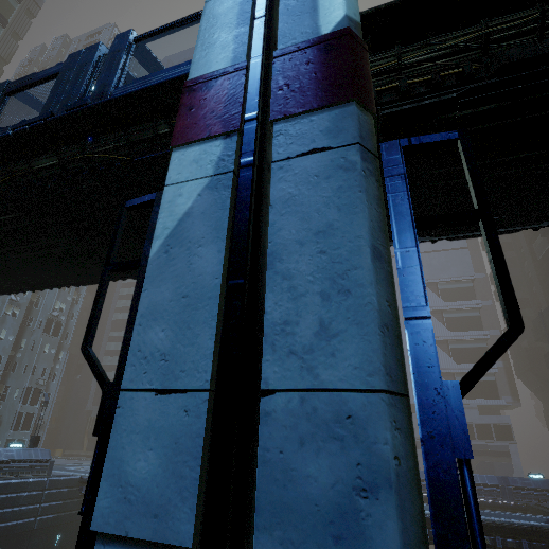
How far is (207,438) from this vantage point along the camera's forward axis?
219 cm

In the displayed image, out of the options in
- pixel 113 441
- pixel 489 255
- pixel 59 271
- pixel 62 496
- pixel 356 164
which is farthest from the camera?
pixel 62 496

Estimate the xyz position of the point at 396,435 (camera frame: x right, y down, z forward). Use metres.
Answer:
(0.69, 0.92, 1.93)

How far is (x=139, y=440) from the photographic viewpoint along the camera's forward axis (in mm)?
2265

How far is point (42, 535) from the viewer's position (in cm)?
2602

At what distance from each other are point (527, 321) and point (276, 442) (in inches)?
2936

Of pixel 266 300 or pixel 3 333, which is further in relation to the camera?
pixel 3 333

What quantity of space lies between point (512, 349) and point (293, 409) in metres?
77.2

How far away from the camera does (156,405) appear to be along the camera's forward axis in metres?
2.35

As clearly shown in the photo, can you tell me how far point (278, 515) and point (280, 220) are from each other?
2020mm

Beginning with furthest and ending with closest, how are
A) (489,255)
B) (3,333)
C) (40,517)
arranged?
(3,333), (40,517), (489,255)

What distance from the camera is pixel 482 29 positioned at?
501 cm

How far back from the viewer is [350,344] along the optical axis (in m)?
2.17

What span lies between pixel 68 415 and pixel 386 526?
70.4 metres

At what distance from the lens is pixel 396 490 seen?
1779 mm

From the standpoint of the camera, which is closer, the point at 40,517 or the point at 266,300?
the point at 266,300

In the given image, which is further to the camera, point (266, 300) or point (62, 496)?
point (62, 496)

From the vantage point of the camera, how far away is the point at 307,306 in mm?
2375

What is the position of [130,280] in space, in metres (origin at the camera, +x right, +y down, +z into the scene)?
(-31.13, 1.38, 71.50)

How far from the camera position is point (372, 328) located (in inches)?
85.9

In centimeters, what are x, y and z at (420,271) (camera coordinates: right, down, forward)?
(107, -1, 258)

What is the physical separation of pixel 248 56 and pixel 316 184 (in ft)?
7.69

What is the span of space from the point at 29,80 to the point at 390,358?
1180 cm
